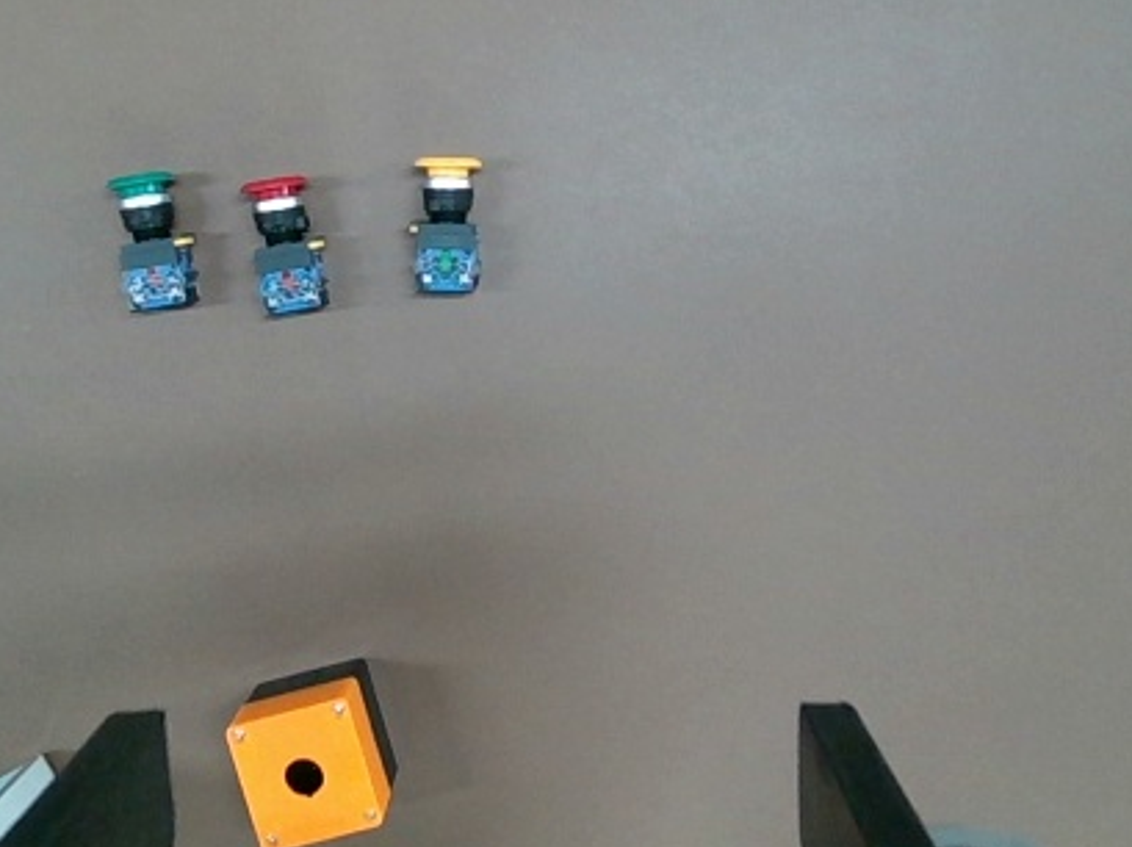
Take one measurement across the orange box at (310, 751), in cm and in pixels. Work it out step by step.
Physical size ≈ 9.5 cm
Edges: (292, 676), (332, 837)
Apparent size = √((332 − 292)² + (837 − 676)²) = 166 px
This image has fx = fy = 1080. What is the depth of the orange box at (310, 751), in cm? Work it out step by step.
Distance from the camera = focal length × physical size / apparent size = 1080 × 9.5 / 166 = 61.8 cm
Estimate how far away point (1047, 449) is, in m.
0.651
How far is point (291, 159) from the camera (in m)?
0.636
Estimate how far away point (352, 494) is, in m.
0.652
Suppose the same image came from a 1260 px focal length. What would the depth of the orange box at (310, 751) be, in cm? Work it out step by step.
Distance from the camera = focal length × physical size / apparent size = 1260 × 9.5 / 166 = 72.1 cm
